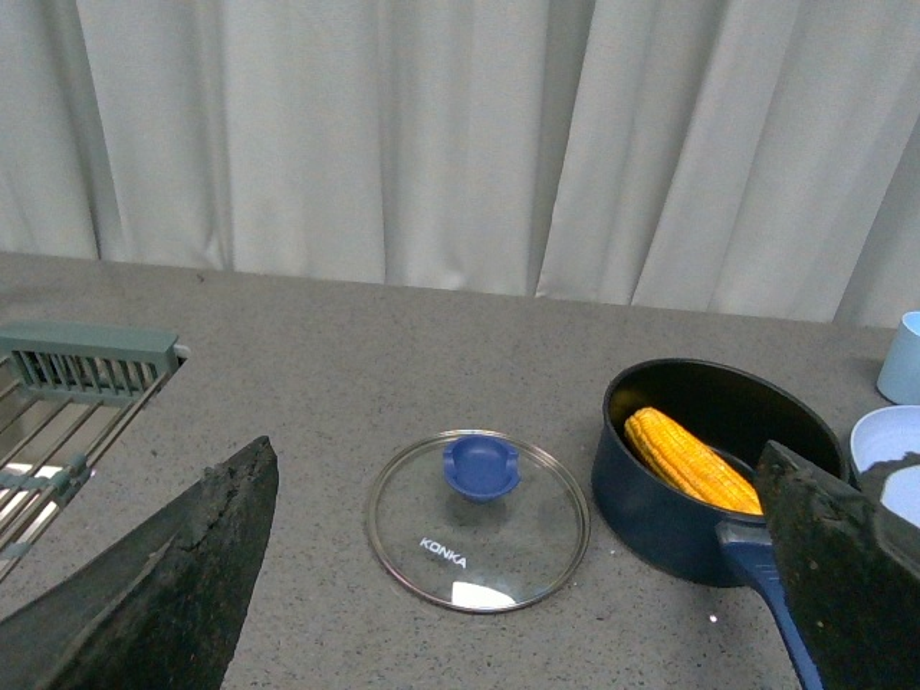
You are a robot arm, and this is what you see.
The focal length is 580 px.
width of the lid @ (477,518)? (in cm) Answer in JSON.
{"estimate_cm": 16.8}
